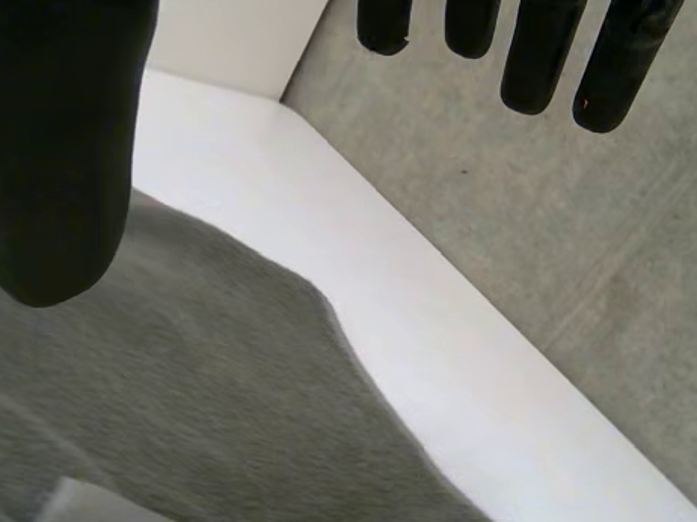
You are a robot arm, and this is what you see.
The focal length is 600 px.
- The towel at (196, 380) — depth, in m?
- About 0.381 m
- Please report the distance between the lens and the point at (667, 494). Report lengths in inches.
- About 21.7 in
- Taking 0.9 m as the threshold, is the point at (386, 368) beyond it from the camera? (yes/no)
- No
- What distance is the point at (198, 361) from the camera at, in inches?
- About 15.5 in
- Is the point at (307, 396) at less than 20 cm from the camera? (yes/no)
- No
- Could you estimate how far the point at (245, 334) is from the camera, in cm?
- About 43.3 cm
